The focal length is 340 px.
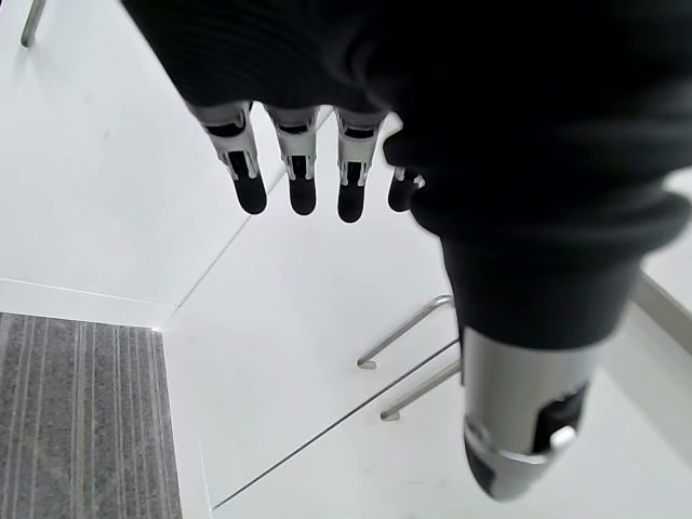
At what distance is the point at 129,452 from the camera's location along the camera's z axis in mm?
585

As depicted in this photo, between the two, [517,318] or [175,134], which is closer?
[517,318]

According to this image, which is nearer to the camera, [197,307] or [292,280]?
[292,280]

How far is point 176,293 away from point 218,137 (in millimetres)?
696

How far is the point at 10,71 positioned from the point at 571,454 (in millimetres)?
696

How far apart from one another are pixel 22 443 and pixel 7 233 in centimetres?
31.8

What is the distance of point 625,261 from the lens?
0.06 metres

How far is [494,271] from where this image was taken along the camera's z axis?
0.205 ft

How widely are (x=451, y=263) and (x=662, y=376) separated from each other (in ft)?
0.90

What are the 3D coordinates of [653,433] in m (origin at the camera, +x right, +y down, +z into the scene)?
(0.215, 0.108, 0.238)

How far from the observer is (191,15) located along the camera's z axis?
61mm

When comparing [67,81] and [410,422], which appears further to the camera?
[67,81]

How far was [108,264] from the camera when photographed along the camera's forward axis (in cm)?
62.3

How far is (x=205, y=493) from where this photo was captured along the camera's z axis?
568mm

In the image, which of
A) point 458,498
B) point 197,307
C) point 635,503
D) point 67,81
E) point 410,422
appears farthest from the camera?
point 197,307

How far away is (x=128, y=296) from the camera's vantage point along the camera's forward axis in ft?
2.27

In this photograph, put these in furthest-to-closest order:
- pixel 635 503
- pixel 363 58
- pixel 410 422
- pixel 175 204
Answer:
pixel 175 204 → pixel 410 422 → pixel 635 503 → pixel 363 58

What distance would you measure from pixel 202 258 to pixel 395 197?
62.2cm

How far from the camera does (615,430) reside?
0.831 ft

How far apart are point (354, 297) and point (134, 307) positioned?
21.36 inches

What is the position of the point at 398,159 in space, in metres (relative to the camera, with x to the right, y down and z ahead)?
(0.009, -0.024, 0.066)

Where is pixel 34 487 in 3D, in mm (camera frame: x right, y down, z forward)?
(-453, 294, 474)

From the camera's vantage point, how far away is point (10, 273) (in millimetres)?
559
